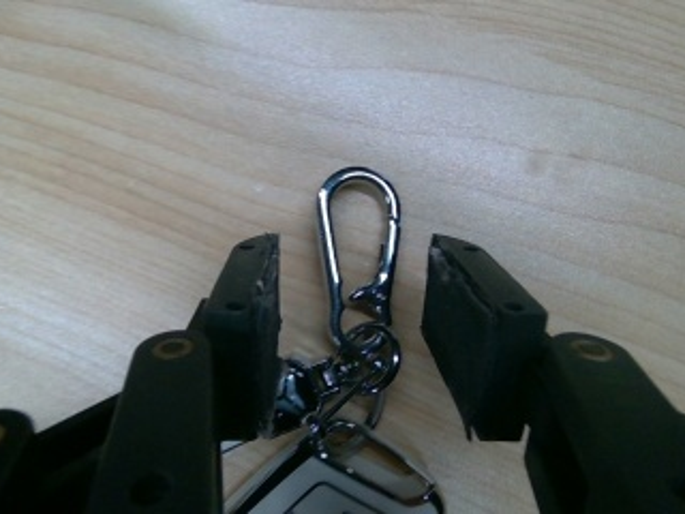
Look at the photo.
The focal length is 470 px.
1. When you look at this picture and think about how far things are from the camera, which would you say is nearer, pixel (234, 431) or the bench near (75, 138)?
pixel (234, 431)
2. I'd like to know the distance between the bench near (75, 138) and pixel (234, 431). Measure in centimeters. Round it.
9
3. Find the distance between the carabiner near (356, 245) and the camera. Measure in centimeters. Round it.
12
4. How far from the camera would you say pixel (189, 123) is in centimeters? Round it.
12
